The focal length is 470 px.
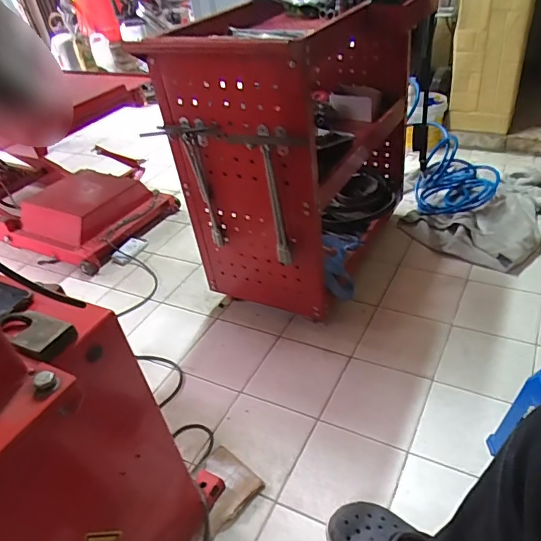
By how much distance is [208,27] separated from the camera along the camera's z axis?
3.683 feet

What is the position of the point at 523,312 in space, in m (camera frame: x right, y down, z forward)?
(0.690, 0.114, 1.251)

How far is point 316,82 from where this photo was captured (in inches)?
63.86

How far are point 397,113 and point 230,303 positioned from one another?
79.4 centimetres

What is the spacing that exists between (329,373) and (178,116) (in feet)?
2.27

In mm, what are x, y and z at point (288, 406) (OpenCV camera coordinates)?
(41, 316, 1085)

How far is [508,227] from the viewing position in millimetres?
1548

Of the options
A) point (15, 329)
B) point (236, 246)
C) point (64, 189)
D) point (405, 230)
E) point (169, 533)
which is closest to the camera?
point (15, 329)

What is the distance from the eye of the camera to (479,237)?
1.53 m

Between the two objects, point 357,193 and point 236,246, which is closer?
point 236,246

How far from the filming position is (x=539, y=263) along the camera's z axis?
1428mm

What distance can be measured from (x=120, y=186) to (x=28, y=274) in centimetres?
53.8

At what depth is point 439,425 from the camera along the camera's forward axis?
1.00 m

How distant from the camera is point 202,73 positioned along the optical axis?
94.8cm

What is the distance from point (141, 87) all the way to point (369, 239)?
0.91 metres

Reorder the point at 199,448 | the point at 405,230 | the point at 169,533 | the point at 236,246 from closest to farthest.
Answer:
the point at 169,533
the point at 199,448
the point at 236,246
the point at 405,230

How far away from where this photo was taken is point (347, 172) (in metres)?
1.66

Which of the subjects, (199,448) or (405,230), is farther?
(405,230)

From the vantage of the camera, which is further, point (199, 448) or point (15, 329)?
point (199, 448)

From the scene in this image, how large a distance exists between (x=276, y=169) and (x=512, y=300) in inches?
31.19

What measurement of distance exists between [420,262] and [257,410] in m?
0.72

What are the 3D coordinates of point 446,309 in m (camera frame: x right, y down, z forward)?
(0.493, 0.109, 1.294)

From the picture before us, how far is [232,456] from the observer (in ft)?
3.27
